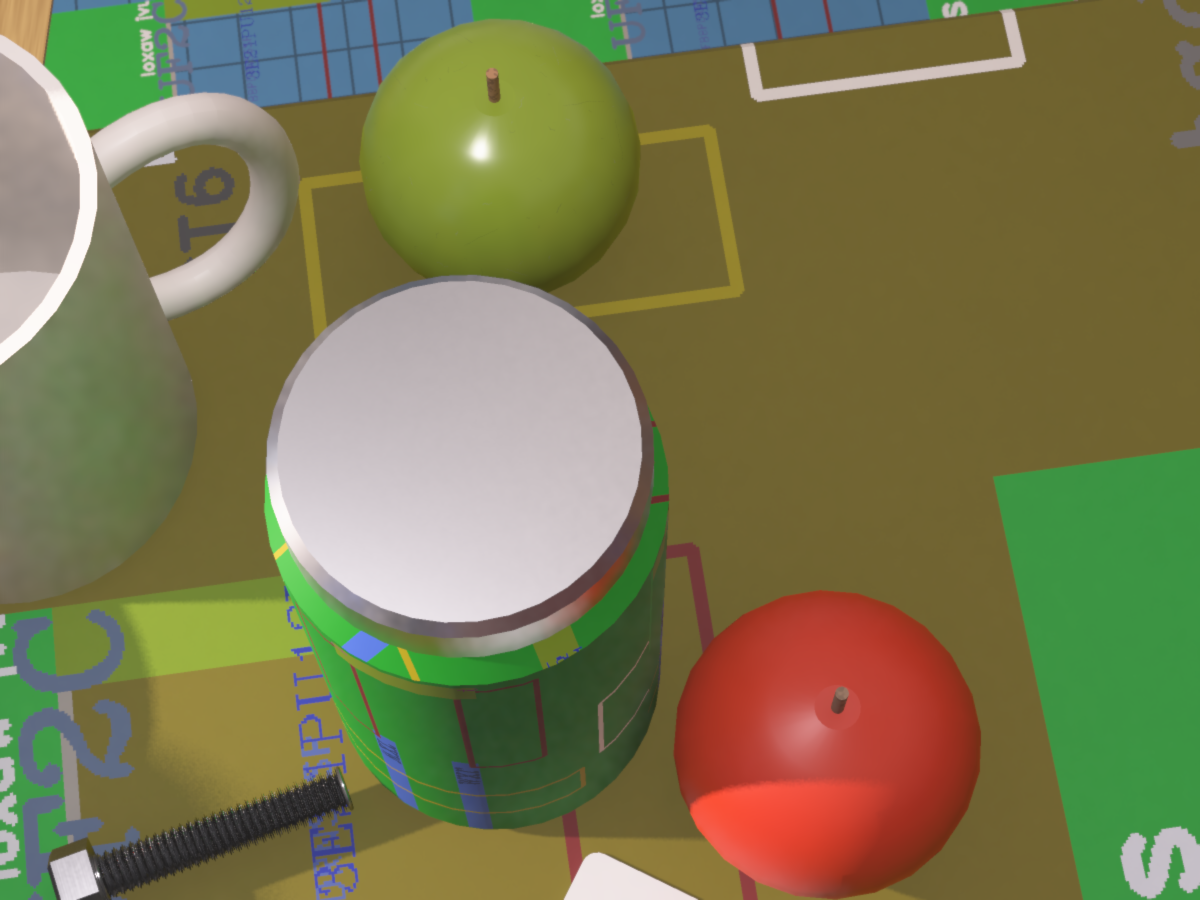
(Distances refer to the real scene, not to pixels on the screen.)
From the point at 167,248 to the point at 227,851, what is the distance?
142 millimetres

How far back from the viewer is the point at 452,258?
0.523m

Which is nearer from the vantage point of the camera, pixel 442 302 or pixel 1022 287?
pixel 442 302

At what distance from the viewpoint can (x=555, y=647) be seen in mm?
407

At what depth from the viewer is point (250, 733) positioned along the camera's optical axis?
0.525m

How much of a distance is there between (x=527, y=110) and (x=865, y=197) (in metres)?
0.094

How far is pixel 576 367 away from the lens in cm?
40.5

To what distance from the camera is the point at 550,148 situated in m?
0.514

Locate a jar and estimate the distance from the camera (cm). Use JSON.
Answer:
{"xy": [475, 544], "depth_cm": 39.5}

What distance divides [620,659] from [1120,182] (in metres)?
0.201

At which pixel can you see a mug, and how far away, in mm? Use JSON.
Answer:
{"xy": [104, 321], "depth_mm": 460}

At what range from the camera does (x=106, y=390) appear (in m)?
0.475

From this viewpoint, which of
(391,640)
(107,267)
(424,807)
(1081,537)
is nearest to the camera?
(391,640)

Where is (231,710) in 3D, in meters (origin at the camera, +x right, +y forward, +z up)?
(-0.078, 0.527, -0.055)

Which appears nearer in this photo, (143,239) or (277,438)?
(277,438)

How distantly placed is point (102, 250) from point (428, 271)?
9.8 cm

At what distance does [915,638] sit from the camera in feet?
1.581

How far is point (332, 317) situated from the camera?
1.833 ft

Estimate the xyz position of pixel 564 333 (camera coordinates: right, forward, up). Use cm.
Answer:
(-0.6, 40.7, 1.9)
